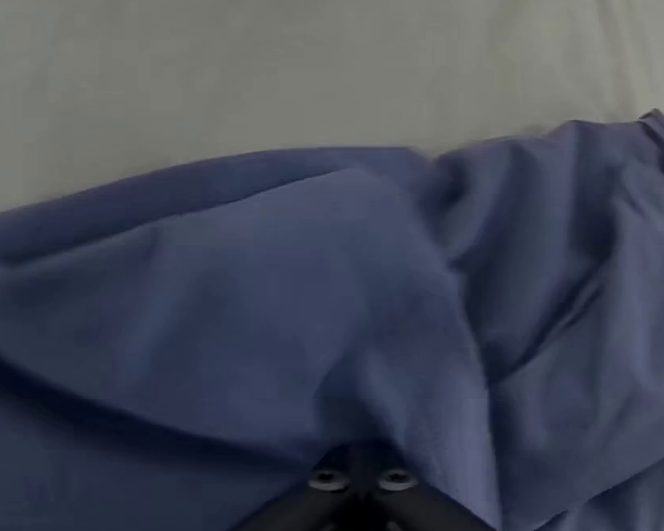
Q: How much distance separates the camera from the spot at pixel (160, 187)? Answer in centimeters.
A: 12.6
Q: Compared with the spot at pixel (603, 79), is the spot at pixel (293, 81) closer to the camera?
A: yes
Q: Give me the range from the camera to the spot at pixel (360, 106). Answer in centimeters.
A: 16.4
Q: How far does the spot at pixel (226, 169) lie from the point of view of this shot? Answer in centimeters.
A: 13.2
